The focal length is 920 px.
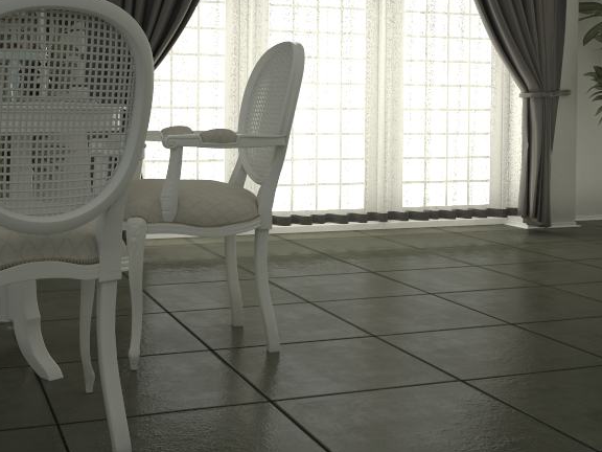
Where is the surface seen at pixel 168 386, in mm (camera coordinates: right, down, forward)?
(-389, 468, 2760)

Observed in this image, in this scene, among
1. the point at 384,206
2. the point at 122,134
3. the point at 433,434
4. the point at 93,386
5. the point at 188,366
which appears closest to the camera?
the point at 122,134

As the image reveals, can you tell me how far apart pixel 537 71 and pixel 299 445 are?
435cm

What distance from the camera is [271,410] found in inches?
101

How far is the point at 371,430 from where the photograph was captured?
242 centimetres

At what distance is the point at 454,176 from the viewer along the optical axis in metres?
6.16

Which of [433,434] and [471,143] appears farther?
[471,143]

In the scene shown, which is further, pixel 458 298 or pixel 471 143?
pixel 471 143

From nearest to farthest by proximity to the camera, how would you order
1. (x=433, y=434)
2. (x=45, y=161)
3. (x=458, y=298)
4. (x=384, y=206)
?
1. (x=433, y=434)
2. (x=458, y=298)
3. (x=45, y=161)
4. (x=384, y=206)

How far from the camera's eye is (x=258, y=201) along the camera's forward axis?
311 cm

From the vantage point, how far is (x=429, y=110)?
6.04m

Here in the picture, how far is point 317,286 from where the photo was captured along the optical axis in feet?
14.2

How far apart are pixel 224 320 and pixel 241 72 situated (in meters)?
2.40

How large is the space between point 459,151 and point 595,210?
151 centimetres

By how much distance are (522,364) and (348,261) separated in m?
2.07

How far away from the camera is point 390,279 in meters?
4.52

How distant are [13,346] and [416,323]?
1.49m

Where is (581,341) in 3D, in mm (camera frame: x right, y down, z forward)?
(994, 405, 3368)

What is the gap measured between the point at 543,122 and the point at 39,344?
13.7 feet

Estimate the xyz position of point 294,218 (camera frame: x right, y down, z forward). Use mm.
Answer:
(-44, -52, 5875)

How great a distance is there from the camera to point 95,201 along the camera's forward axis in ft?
6.80

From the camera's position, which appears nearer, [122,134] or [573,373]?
[122,134]

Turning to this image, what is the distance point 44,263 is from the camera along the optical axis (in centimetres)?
207
